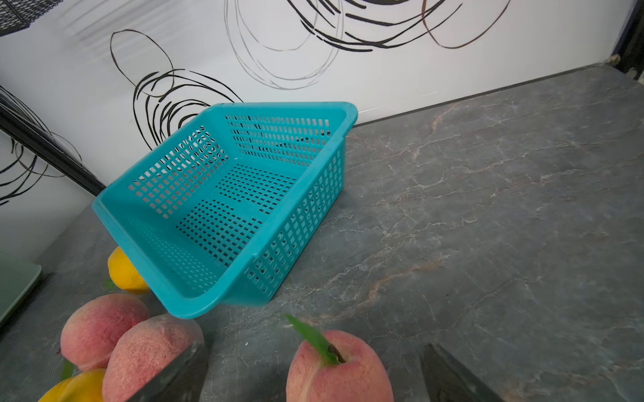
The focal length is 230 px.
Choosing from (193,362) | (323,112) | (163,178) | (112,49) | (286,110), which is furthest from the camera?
(112,49)

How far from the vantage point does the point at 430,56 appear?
1.242ft

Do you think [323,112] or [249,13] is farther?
[249,13]

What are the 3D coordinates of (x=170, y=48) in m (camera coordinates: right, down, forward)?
(-0.273, -0.268, 0.425)

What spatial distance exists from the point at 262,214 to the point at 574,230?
0.353 m

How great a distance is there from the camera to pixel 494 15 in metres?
0.335

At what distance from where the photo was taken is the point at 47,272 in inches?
18.52

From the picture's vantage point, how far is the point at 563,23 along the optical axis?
33.0 centimetres

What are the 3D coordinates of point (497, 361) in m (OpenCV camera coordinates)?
(0.137, 0.113, 0.169)

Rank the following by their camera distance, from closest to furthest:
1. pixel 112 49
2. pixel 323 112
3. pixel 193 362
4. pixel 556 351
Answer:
pixel 193 362
pixel 556 351
pixel 323 112
pixel 112 49

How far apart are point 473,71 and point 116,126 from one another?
78.4cm

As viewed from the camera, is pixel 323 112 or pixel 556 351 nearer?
pixel 556 351

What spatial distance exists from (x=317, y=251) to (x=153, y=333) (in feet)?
0.579

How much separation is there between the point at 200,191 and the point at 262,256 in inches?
12.36

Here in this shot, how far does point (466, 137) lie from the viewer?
32.1 centimetres

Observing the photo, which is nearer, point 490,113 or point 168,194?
point 490,113

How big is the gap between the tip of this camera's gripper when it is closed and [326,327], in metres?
0.145

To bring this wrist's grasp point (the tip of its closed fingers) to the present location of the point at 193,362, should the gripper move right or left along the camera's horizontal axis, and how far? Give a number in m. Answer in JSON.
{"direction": "left", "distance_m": 0.044}

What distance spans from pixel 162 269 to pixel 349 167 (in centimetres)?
27.3

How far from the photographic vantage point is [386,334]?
203 millimetres

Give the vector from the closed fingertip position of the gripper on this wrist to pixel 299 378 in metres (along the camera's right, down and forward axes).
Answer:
(-0.011, 0.060, 0.054)

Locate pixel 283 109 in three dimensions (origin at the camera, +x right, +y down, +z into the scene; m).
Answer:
(-0.046, -0.125, 0.333)

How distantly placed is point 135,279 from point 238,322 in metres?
0.156

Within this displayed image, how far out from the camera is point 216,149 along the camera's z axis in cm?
47.1

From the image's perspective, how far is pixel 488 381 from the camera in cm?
16.4

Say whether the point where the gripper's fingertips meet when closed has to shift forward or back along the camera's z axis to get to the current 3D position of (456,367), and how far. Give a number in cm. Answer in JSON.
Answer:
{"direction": "back", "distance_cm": 2.2}

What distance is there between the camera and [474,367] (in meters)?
0.171
